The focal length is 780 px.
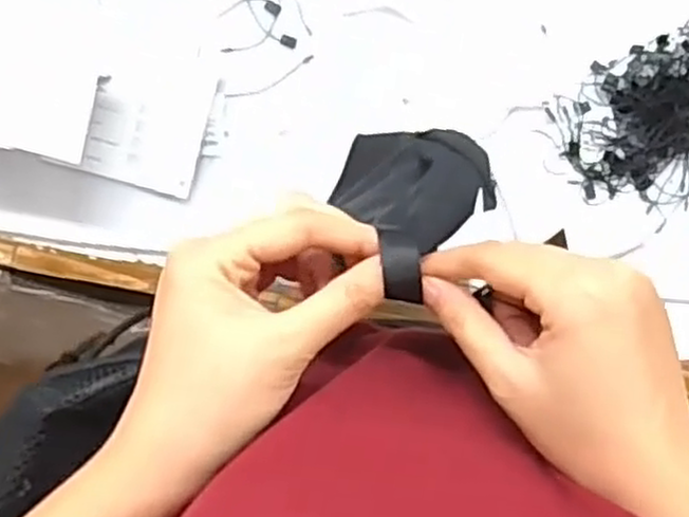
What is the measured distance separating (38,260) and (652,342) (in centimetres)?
44.2

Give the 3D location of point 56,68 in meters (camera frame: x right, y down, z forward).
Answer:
(-0.182, -0.126, 0.561)

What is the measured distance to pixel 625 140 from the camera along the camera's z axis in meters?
0.511

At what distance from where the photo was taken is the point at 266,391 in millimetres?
300

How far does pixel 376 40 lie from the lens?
0.532 meters

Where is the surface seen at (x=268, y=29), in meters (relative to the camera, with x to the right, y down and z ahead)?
(-0.048, -0.156, 0.545)

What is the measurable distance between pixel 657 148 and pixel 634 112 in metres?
0.030

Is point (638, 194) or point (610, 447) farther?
point (638, 194)

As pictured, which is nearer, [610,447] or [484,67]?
[610,447]

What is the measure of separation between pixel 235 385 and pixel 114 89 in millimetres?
326

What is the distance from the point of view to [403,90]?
1.755 feet

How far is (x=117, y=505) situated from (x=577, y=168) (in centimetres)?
36.0

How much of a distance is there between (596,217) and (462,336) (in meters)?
0.267

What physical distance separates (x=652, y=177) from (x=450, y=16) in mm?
181

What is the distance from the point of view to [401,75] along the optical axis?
21.01 inches

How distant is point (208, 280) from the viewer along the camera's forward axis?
30.2 centimetres

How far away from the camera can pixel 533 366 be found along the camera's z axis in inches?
11.01

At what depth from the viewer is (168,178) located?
55.4 cm

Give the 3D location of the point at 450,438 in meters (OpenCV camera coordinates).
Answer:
(0.042, 0.069, 0.300)

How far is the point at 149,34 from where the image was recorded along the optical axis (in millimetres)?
559
